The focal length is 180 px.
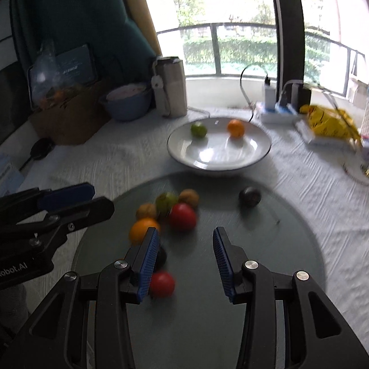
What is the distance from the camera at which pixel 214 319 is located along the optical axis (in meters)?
0.128

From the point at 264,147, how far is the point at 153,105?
36.7 centimetres

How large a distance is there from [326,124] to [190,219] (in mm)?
314

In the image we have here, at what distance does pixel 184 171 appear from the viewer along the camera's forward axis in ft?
0.923

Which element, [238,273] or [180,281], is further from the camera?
[180,281]

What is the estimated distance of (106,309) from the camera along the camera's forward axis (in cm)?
4.8

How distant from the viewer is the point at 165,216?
21.7 centimetres

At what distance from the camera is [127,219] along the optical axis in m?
0.230

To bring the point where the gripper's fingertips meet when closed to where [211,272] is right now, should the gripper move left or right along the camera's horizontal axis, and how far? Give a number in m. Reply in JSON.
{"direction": "right", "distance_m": 0.026}

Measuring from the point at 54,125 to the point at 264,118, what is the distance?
0.564m

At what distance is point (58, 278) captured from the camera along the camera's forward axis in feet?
0.565

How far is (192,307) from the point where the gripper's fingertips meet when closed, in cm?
8.4

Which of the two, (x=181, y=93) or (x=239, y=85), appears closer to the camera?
(x=181, y=93)

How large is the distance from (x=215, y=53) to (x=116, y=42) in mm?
1511

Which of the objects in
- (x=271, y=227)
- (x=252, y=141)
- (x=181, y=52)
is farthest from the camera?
(x=181, y=52)

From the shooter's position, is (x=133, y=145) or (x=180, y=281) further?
(x=133, y=145)

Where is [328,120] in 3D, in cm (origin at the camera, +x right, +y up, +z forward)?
(27.9, 12.5, 23.5)

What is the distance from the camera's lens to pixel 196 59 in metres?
1.576

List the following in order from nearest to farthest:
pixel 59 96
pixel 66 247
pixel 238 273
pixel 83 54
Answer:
pixel 238 273 → pixel 66 247 → pixel 59 96 → pixel 83 54

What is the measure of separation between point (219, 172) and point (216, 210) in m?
0.050

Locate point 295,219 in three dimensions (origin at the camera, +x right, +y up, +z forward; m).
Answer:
(0.140, -0.043, 0.186)

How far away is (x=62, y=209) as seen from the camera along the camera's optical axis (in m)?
0.099

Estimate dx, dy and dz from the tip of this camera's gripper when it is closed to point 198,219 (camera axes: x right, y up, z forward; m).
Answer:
(0.015, -0.006, 0.085)

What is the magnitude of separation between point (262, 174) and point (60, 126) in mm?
509

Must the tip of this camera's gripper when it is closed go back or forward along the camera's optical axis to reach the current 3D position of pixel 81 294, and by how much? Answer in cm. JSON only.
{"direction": "back", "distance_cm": 7.0}

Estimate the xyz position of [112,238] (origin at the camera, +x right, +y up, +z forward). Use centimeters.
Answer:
(-9.7, -7.2, 21.1)

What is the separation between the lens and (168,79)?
0.348 metres
